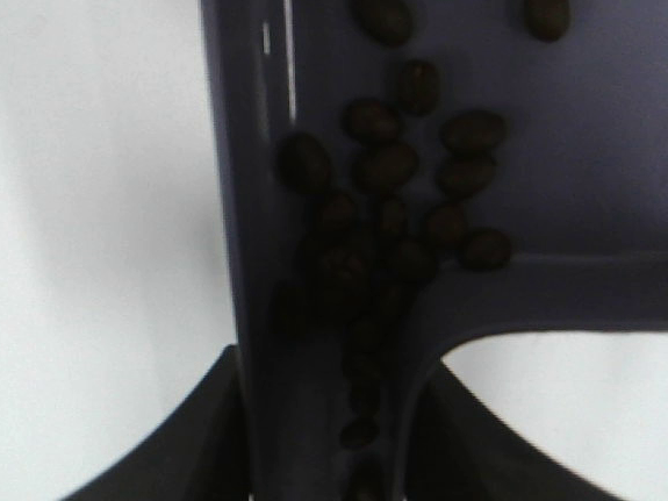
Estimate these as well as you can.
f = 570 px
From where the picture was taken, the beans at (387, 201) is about 11.5 centimeters away.
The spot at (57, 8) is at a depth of 12.7 centimeters.
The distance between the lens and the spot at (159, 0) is 12.8 centimeters.
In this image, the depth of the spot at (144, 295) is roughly 15.7 centimeters.
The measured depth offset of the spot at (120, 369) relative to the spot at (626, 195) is 4.8 centimeters.
